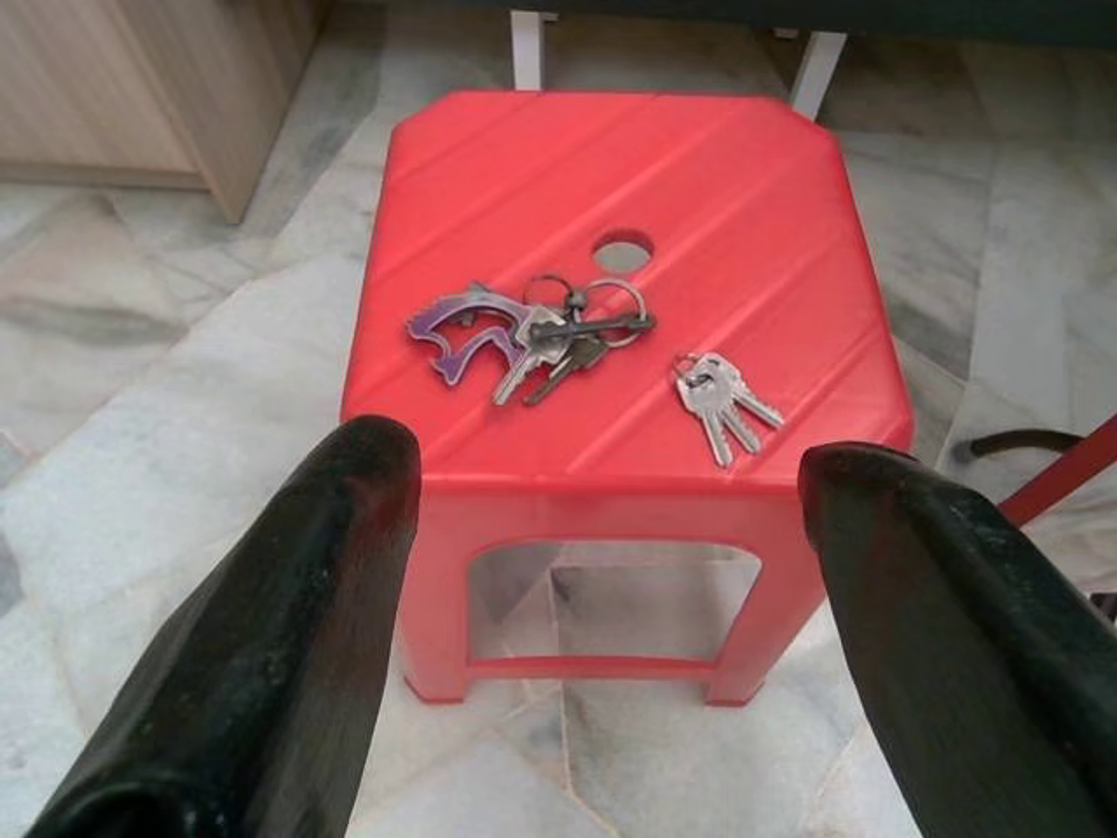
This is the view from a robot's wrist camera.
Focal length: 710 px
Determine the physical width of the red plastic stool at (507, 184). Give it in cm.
~24.9 cm

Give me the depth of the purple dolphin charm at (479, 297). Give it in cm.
~32.3 cm

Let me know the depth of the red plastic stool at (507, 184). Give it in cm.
~37.8 cm

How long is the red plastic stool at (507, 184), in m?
~0.421 m

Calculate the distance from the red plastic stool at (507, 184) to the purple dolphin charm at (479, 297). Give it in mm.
~90 mm

